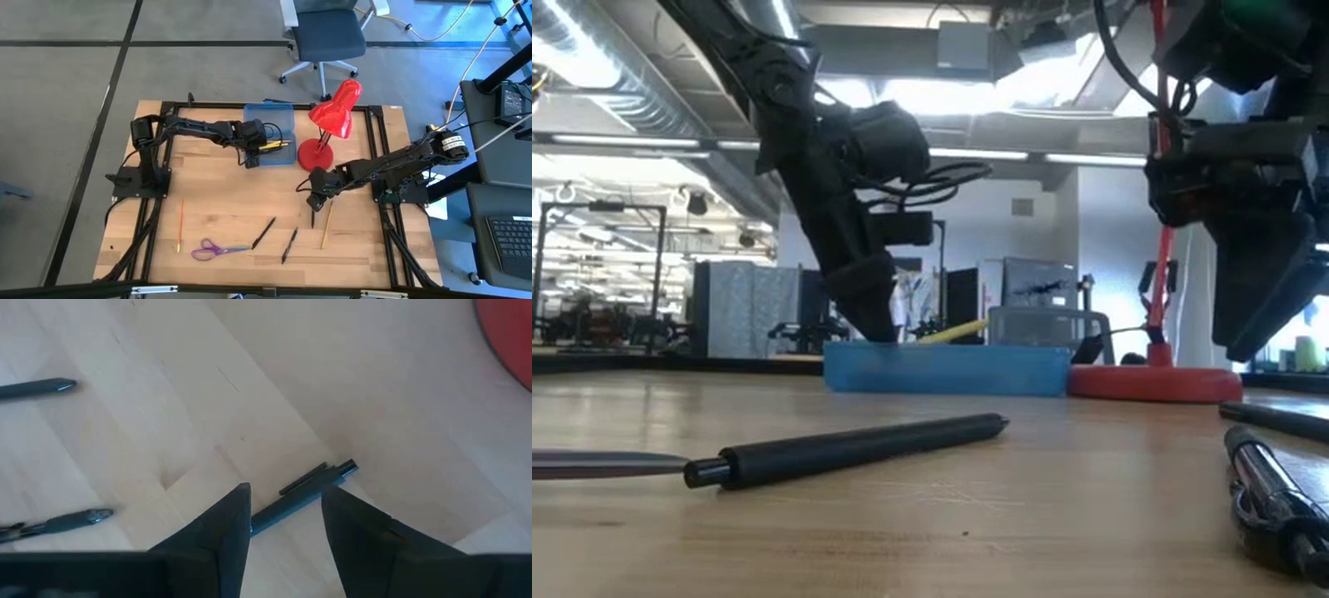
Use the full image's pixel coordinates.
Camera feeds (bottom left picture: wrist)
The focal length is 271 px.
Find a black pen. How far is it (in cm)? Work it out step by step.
Location: (303, 494)
Edge pixels: (293, 482), (306, 504)
Span in the image = sqrt((306 - 293)**2 + (504 - 482)**2) = 26 px
Actual span ~ 1.4 cm
Depth = focal length * actual span / span in the image = 271 * 1.4 / 26 = 14.6 cm
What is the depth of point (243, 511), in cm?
7.8
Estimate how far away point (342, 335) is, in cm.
13.8
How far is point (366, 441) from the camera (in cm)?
13.9
